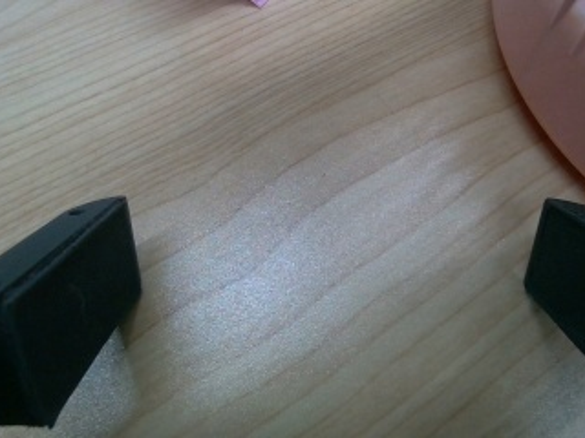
How far away from the viewer does the surface at (397, 322) sit?
The surface at (397, 322) appears at a camera distance of 96 mm.
How far off is the surface at (532, 391) from the surface at (523, 234)?
The surface at (523, 234) and the surface at (532, 391) sit about 39 mm from each other.
What depth does the camera see the surface at (103, 139) at?
Looking through the camera, the surface at (103, 139) is about 118 mm away.
In three-dimensional space, how far apart are the surface at (397, 322) and the surface at (75, 156)?
Going straight from the surface at (397, 322) to the surface at (75, 156) covers 100 mm.
Would you say the surface at (97, 119) or the surface at (532, 391) is farther from the camera?
From the camera's viewpoint, the farther of the surface at (97, 119) and the surface at (532, 391) is the surface at (97, 119).
I want to know how far the surface at (286, 201) is from the camera.
Along the camera's viewing axis, the surface at (286, 201) is 110 mm out.
Along the viewing direction, how far away is the surface at (75, 156)?
The camera is separated from the surface at (75, 156) by 116 mm.
